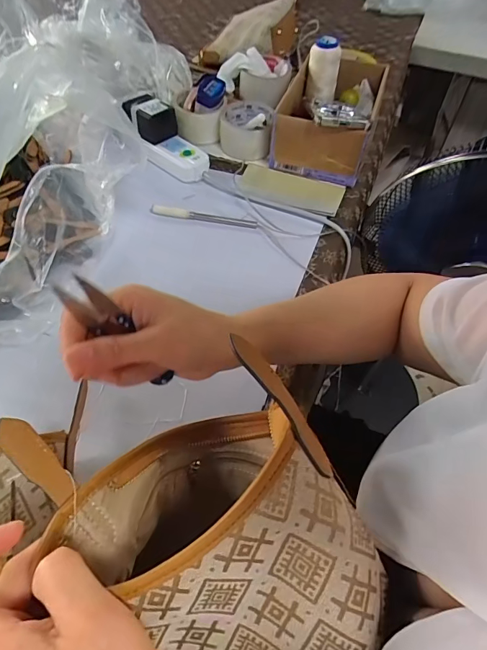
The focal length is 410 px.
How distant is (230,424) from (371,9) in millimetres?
1118

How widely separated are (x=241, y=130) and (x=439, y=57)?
0.606 m

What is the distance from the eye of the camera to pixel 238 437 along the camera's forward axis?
0.297 m

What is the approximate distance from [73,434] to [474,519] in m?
0.303

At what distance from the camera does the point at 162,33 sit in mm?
964

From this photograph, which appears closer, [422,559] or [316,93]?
[422,559]

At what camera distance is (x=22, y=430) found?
0.767 feet

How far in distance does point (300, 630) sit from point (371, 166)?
2.038 ft

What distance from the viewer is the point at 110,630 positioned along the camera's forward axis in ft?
0.569

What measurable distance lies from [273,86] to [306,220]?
0.298 meters

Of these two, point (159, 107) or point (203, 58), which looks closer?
point (159, 107)

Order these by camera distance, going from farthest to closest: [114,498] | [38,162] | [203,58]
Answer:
[203,58], [38,162], [114,498]

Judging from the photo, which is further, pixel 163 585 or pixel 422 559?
pixel 422 559

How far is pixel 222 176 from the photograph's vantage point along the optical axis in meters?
0.617

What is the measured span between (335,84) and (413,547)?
0.681m

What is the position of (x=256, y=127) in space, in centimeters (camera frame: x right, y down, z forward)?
(1.8, -28.8, 59.3)

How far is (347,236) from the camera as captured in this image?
56.7 centimetres

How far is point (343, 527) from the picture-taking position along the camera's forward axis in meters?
0.219

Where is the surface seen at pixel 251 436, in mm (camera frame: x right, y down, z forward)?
(5, 80, 292)

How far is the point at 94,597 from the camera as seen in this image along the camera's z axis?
182 millimetres

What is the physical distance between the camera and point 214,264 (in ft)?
1.778

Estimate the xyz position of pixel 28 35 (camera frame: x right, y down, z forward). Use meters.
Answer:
(-0.291, -0.392, 0.551)

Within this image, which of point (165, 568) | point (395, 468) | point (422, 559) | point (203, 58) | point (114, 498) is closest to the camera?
point (165, 568)
